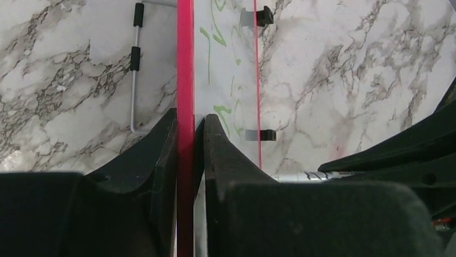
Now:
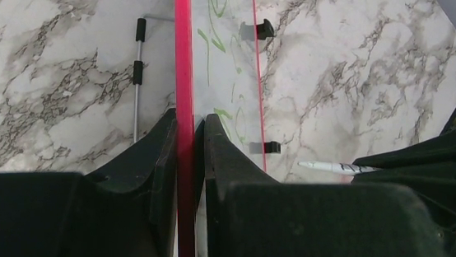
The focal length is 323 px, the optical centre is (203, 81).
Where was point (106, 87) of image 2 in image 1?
[100, 80]
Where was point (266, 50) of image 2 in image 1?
[262, 36]
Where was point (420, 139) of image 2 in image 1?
[413, 120]
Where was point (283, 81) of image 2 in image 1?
[279, 67]
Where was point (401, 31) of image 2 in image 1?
[398, 11]
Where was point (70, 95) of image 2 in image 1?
[64, 89]
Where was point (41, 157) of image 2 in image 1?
[38, 153]
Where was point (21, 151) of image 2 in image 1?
[18, 148]
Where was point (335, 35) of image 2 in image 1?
[332, 17]
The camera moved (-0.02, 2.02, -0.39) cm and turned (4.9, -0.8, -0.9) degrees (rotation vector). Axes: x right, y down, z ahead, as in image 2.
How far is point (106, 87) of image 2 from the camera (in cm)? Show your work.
Match in image 1: (100, 80)
Lens distortion: small
With the camera's turn undone = (100, 80) rotated by (-4.9, 0.8, 0.9) degrees = (104, 106)
Shift in y = 106 - 87 = 19 px
Pixels from centre = 106 - 81 = 25 px
Depth = (focal length × move down - pixels from centre × move ahead) / shift = (323 × 2.02 - 25 × (-0.39)) / 19 = (652.46 - (-9.75)) / 19 = 662.21 / 19 = 34.9 cm
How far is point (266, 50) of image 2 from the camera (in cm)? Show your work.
Match in image 1: (262, 36)
Lens distortion: small
With the camera's turn undone = (262, 36) rotated by (-4.9, 0.8, 0.9) degrees = (267, 65)
Shift in y = 65 - 50 = 15 px
Pixels from centre = 65 - 81 = -16 px
Depth = (focal length × move down - pixels from centre × move ahead) / shift = (323 × 2.02 - (-16) × (-0.39)) / 15 = (652.46 - 6.24) / 15 = 646.22 / 15 = 43.1 cm
